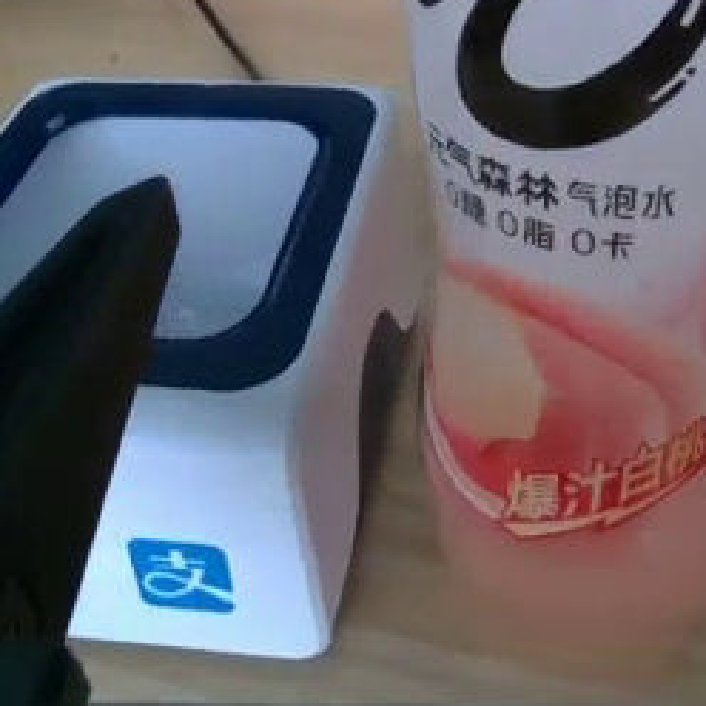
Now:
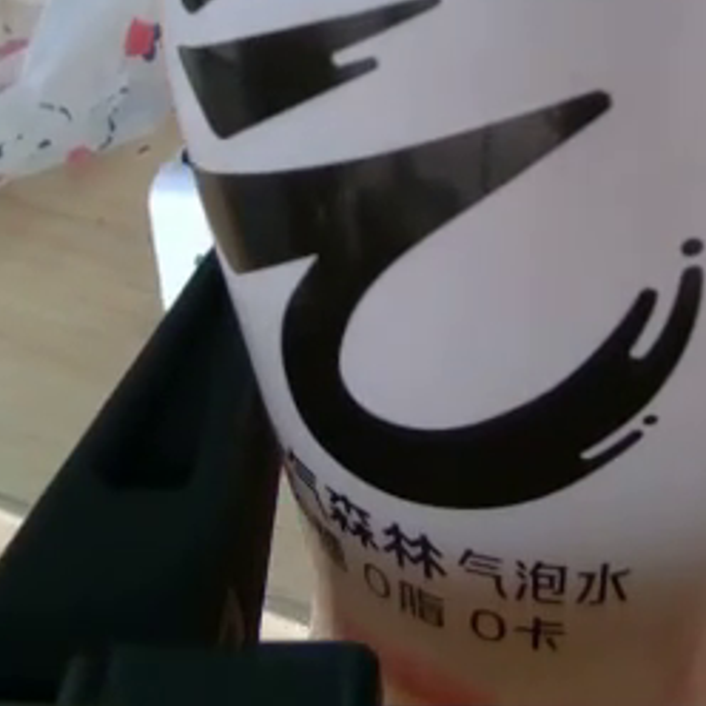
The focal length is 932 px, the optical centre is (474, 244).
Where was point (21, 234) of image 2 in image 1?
out of view
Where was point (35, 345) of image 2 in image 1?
out of view
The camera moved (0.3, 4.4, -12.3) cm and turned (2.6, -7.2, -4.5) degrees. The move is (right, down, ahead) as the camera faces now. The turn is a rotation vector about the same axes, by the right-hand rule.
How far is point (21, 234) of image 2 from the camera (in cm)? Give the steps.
Match in image 1: out of view, so can't triangulate
Estimated depth ≈ 38.3 cm
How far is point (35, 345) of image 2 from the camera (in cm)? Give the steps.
Match in image 1: out of view, so can't triangulate
Estimated depth ≈ 32.7 cm
